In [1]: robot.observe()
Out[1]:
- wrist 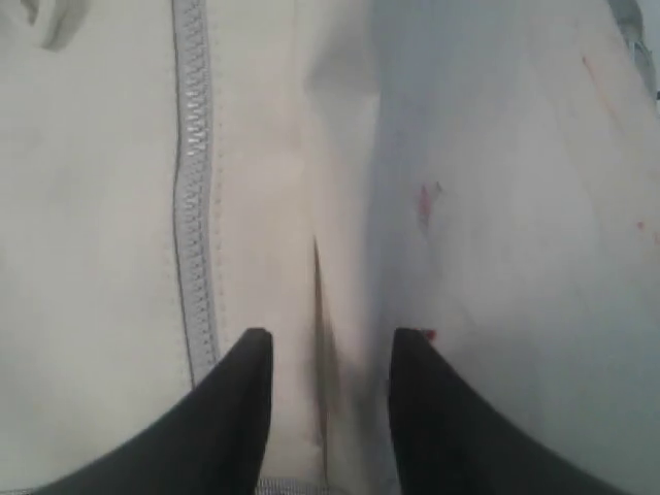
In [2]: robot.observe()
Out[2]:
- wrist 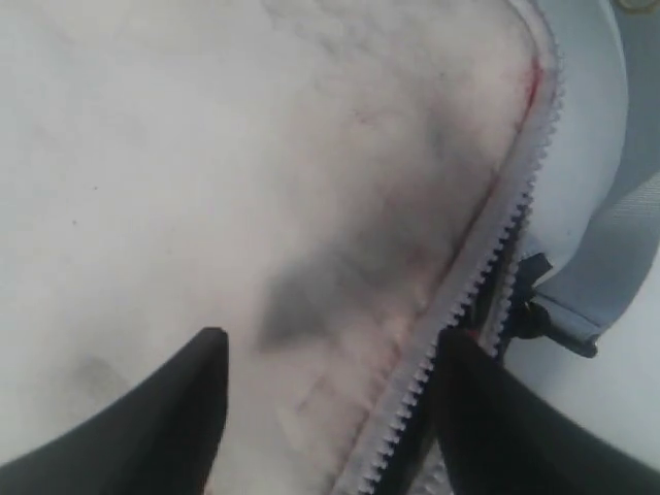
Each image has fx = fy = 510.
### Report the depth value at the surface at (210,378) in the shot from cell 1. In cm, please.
About 9.0 centimeters.

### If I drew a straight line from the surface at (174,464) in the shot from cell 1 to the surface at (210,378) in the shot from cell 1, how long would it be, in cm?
About 2.6 centimeters.

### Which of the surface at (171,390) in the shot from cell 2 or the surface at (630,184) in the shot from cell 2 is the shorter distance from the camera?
The surface at (171,390) in the shot from cell 2.

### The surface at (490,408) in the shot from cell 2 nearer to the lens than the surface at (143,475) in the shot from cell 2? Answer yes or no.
No.

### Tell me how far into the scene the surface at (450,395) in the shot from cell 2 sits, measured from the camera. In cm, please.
About 10.5 centimeters.

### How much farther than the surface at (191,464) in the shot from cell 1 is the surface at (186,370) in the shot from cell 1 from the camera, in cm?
About 10.5 centimeters.

